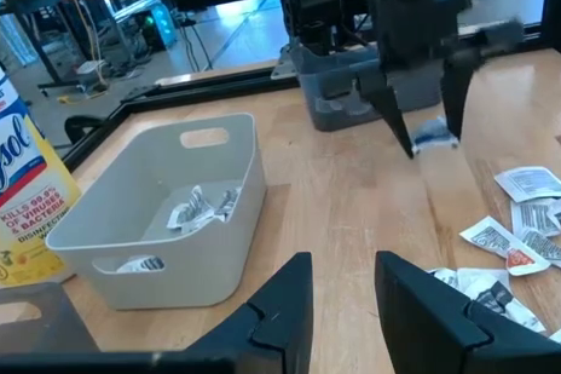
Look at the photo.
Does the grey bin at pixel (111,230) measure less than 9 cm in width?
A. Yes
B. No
B. No
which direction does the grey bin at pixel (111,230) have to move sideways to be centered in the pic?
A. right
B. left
A. right
